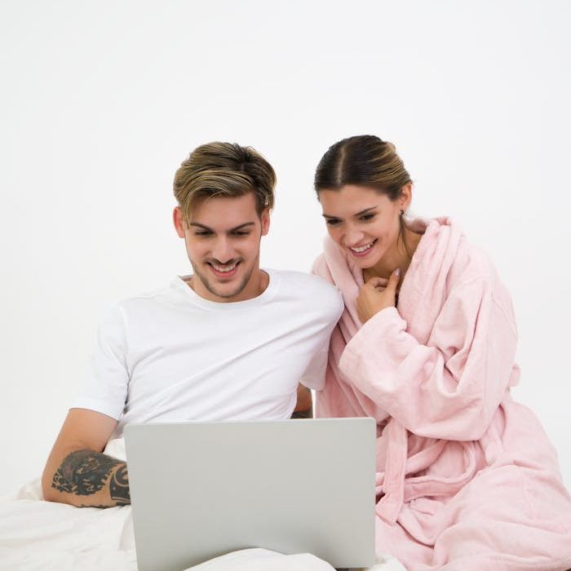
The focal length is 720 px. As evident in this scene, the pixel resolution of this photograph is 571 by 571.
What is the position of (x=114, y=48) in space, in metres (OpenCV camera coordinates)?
(-0.74, -1.02, 3.11)

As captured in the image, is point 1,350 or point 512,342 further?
point 1,350

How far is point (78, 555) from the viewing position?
133 cm

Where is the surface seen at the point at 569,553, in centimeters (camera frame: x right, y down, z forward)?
(59, 56, 150)

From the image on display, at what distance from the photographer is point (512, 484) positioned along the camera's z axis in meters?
1.63

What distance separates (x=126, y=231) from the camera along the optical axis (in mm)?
3049

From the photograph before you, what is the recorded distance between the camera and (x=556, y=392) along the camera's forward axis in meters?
2.95

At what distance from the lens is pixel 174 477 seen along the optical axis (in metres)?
1.17

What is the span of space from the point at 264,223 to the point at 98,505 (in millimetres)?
781

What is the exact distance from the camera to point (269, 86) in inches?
119

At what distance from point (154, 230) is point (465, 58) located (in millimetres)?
1471

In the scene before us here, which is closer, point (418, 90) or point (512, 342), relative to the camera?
point (512, 342)

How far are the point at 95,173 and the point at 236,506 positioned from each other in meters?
2.20

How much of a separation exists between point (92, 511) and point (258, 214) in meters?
0.79

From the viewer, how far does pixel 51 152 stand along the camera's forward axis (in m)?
3.11

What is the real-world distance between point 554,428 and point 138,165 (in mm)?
1977

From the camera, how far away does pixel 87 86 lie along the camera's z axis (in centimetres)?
310

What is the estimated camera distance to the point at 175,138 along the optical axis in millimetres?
3047

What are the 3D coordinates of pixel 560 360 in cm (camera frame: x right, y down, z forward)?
(114, 31, 300)

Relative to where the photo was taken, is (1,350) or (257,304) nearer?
(257,304)

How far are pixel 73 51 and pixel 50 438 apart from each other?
5.36ft
